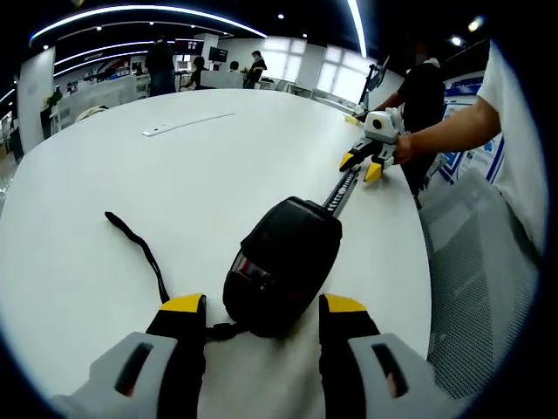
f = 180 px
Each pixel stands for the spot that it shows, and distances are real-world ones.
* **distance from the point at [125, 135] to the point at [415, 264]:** 24.0 in.
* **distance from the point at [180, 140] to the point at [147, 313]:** 12.4 in.
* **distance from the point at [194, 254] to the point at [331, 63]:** 237.2 in.
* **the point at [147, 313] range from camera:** 3.9 in.
